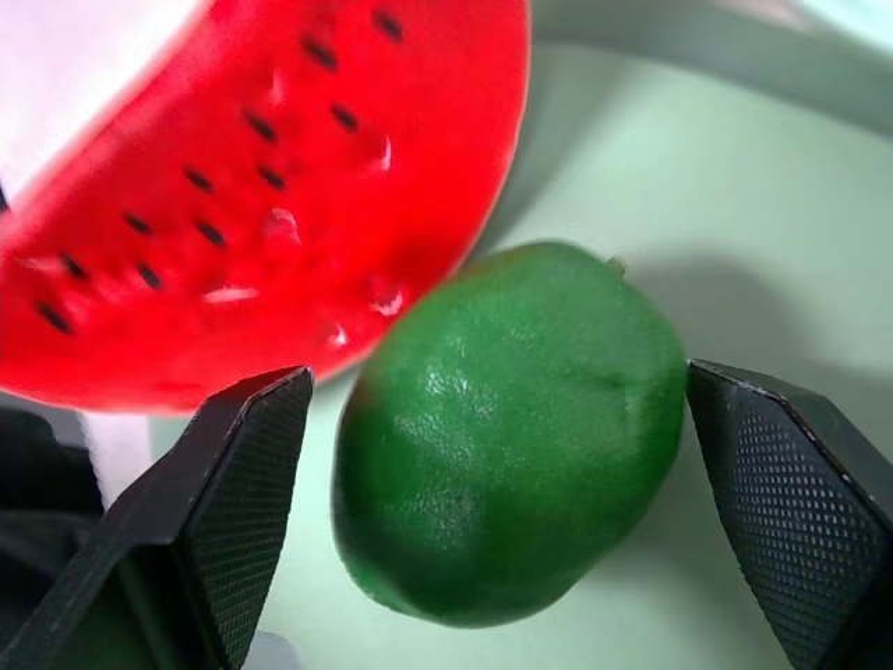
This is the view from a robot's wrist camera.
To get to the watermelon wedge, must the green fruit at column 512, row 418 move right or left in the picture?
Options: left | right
left
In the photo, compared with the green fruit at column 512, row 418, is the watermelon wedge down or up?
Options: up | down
up
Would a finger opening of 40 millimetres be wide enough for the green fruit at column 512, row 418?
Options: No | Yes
No
